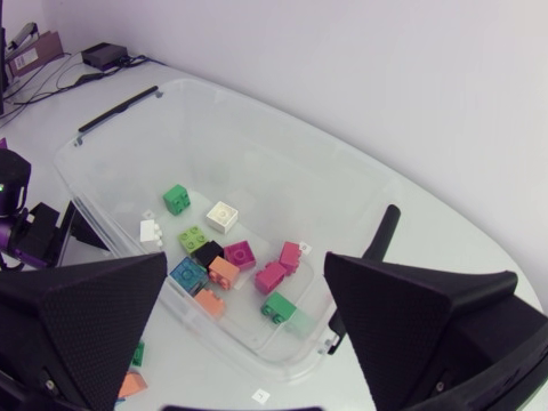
Question: Which one's further back, the black latch handle at (119, 110) or the container at (238, 150)?
Answer: container

Question: I'd like the distance from the camera to the spot at (284, 172). Use cm.
Answer: 27.1

Question: the depth at the spot at (329, 109) in cm?
Answer: 50.8

Question: Please identify which of the spot at (163, 163) and the spot at (212, 399) is nearest the camera.
Answer: spot at (212, 399)

Question: I'm wondering how far the container at (238, 150) is from the black latch handle at (119, 110). Use cm.
Answer: 14.2

Question: Could you tell me how far apart the spot at (163, 163) and the spot at (203, 123) really are in cm?
Answer: 7.6

